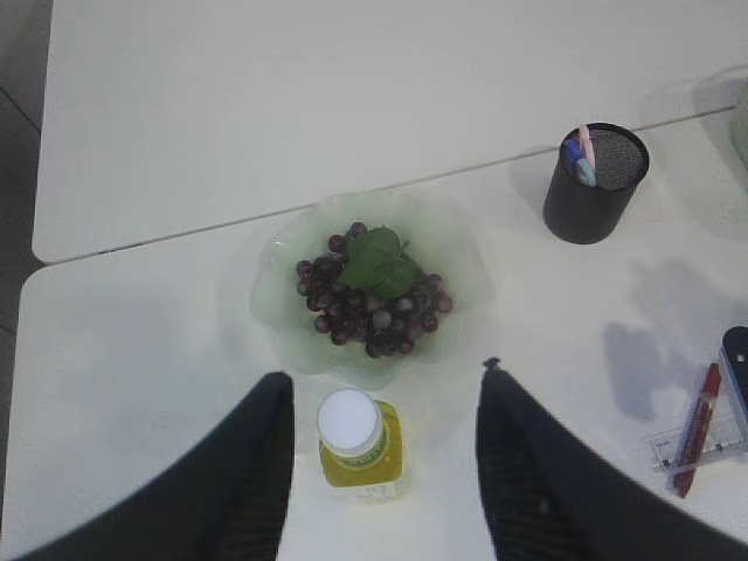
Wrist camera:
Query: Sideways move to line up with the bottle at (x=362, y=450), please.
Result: Left: 1 centimetre
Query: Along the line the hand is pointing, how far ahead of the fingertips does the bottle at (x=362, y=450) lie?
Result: 19 centimetres
